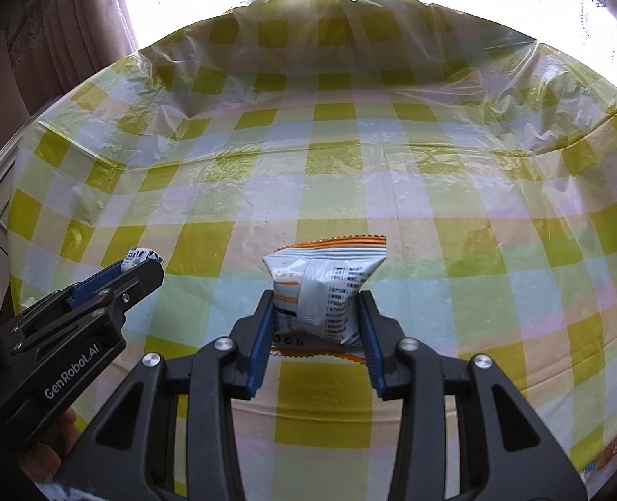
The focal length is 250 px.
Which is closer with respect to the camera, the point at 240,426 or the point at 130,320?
the point at 240,426

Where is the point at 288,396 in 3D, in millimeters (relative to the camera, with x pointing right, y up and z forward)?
(-13, -89, 134)

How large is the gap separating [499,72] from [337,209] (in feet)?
1.282

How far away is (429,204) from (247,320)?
17.6cm

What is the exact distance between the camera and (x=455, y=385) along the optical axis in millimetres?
62

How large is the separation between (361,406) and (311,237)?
127mm

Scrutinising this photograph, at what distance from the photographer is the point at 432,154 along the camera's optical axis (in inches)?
9.12

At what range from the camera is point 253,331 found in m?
0.089

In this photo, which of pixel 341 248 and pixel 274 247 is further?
pixel 274 247

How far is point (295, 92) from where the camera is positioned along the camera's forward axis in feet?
1.152

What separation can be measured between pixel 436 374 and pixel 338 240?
7.2 cm

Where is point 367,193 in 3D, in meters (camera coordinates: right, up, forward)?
(0.052, 0.050, 0.212)

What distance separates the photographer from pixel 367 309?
0.327 feet

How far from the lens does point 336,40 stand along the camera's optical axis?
31.3 centimetres

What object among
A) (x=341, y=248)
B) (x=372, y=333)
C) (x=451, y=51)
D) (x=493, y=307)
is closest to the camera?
(x=372, y=333)

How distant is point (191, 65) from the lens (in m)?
0.324

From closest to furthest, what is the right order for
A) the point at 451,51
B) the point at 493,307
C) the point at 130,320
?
the point at 493,307, the point at 130,320, the point at 451,51

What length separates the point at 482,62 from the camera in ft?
0.856

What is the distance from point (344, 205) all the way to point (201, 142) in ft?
0.770

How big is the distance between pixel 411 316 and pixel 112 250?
0.299 metres

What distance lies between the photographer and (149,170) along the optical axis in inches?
11.41

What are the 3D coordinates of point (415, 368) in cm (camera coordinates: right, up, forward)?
(3.2, -3.7, 6.6)

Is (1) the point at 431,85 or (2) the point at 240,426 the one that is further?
(1) the point at 431,85
